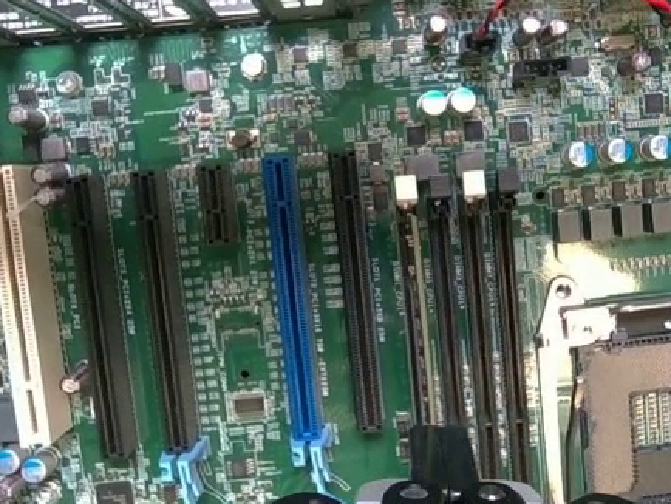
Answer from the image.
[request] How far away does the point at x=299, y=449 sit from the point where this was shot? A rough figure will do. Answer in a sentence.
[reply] Relative to the camera, the point at x=299, y=449 sits at a depth of 0.19 metres.
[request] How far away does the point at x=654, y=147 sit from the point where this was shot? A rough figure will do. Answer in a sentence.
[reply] Relative to the camera, the point at x=654, y=147 sits at a depth of 0.18 metres.
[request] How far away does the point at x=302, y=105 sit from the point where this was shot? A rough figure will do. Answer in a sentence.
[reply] Relative to the camera, the point at x=302, y=105 sits at a depth of 0.20 metres.
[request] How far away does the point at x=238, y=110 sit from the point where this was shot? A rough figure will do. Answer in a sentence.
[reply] Relative to the camera, the point at x=238, y=110 sits at a depth of 0.20 metres.
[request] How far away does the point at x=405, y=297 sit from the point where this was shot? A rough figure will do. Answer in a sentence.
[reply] Relative to the camera, the point at x=405, y=297 sits at a depth of 0.20 metres.
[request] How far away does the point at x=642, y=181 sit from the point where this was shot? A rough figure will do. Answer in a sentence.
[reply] Relative to the camera, the point at x=642, y=181 sits at a depth of 0.19 metres.
